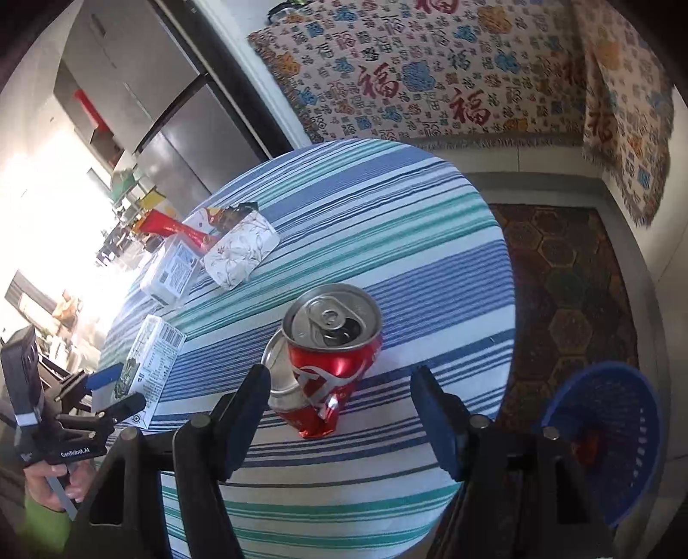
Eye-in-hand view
The nearer to the camera, of the point at (293,256) and the crushed red can at (327,357), is the crushed red can at (327,357).
The camera is separated from the point at (368,268) by 197 mm.
The scene depth at the point at (281,251) is 255 mm.
The point at (519,264) is at a depth of 606 mm.
Measured from the camera, the point at (370,353) is 117 mm away.
